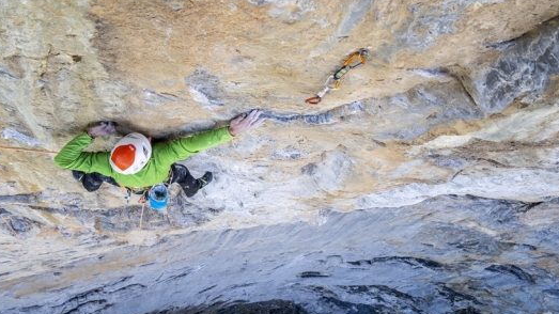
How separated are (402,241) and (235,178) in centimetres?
244

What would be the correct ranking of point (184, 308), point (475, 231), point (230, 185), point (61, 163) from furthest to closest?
point (184, 308), point (475, 231), point (230, 185), point (61, 163)

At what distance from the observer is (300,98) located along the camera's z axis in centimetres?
294

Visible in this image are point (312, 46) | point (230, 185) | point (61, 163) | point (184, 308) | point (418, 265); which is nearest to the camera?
point (312, 46)

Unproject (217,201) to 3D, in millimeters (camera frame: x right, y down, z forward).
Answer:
(-563, 404, 4525)

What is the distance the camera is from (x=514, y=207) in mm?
4448

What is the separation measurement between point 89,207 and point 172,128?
1566mm

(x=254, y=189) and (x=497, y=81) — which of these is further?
(x=254, y=189)

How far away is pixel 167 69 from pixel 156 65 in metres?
0.07

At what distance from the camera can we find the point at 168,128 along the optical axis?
3.36 meters

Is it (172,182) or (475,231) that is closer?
(172,182)

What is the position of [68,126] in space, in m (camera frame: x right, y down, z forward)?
(-1.34, -0.19, 3.20)

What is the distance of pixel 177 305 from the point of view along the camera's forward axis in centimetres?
764

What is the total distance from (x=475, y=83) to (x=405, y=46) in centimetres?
46

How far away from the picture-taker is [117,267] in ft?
19.5

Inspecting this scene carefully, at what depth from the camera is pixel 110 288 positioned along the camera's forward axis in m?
6.67

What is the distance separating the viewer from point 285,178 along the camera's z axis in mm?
4128

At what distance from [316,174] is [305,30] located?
76.2 inches

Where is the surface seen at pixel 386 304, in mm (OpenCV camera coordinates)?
(1654, 2289, 7617)

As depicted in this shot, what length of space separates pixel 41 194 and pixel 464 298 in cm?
549

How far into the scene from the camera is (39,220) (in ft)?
14.5

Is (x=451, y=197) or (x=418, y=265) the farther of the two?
(x=418, y=265)

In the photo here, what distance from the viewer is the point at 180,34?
231 cm
